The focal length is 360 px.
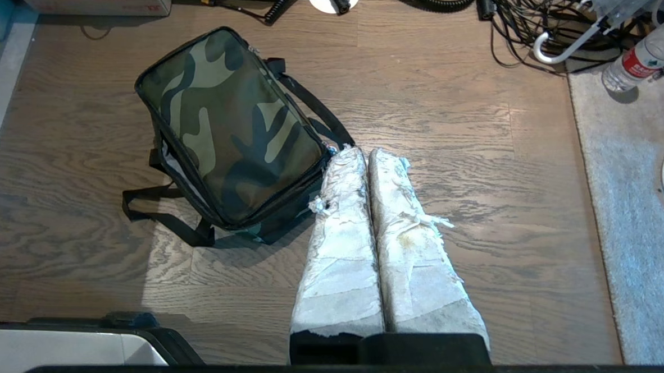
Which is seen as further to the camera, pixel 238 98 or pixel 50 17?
pixel 50 17

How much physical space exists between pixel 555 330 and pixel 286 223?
0.511m

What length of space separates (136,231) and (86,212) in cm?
10.9

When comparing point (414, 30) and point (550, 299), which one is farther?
point (414, 30)

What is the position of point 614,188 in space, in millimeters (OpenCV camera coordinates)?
(552, 3, 706)

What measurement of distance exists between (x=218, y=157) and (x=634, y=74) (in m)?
0.796

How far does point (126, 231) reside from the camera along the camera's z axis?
0.691 meters

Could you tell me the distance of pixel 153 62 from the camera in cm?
79.7

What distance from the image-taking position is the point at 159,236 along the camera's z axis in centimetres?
68.7

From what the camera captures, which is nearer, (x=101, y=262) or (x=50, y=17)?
(x=101, y=262)

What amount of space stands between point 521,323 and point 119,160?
0.819 meters

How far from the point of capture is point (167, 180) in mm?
719

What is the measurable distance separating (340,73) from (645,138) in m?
0.640

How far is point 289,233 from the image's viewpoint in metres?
0.685

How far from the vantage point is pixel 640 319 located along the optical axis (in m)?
0.659

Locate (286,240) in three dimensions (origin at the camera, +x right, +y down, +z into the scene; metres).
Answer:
(-0.085, 0.102, 0.683)

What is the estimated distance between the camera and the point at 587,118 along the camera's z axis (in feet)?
2.438

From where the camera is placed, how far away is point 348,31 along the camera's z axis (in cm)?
81.6

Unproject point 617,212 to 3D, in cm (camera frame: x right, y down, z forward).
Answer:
(54.9, 5.1, 69.5)

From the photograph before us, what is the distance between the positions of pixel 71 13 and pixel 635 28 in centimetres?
124.3

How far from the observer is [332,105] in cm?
76.4
